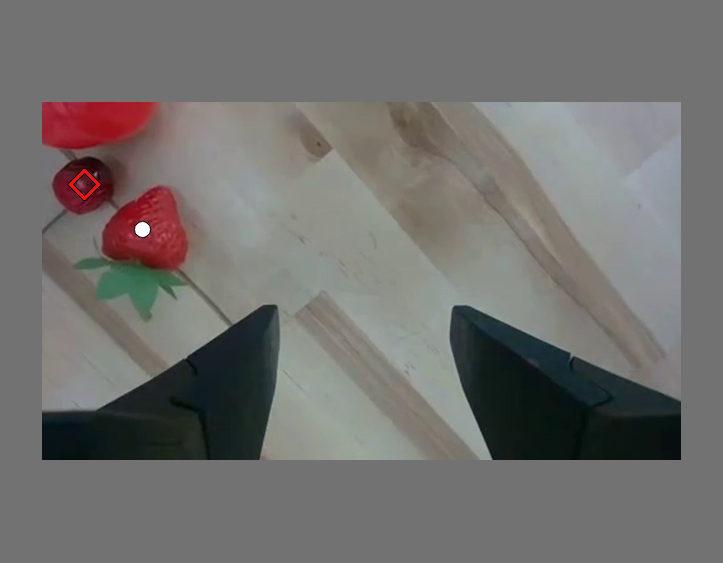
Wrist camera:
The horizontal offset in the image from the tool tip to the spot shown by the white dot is 84 millimetres to the left.
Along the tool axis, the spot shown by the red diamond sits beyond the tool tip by 63 millimetres.
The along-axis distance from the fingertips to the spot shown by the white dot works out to 51 millimetres.
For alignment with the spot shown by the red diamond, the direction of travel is left.
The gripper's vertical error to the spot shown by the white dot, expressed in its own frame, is 10 millimetres up.
